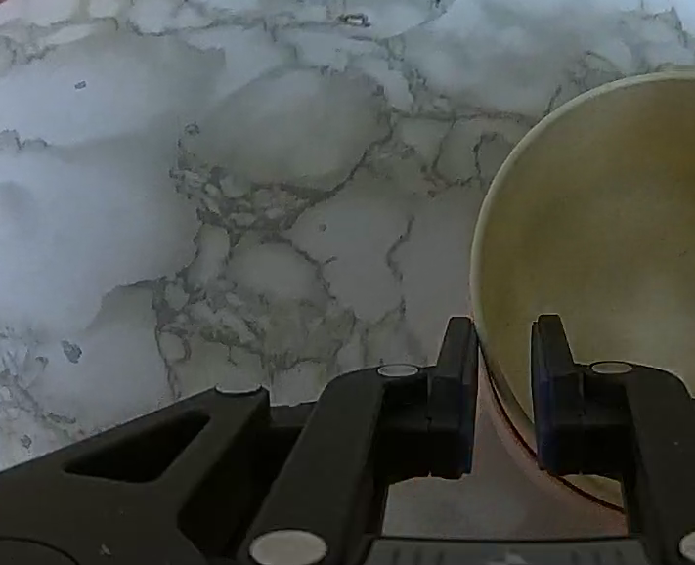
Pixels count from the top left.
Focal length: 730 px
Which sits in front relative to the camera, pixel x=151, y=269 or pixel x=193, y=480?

Pixel x=193, y=480

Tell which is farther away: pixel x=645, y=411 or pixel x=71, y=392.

Pixel x=71, y=392

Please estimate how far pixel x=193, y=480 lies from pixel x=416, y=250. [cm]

Around 20.2 cm

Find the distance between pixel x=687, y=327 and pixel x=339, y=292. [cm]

Around 12.7 cm

